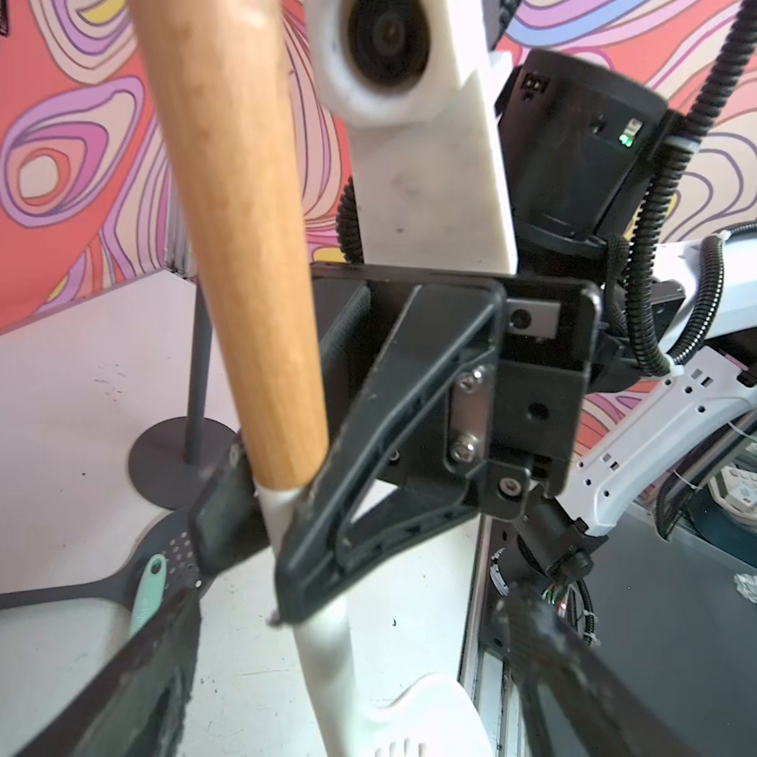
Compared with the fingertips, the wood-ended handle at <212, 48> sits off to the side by 17 millimetres left.
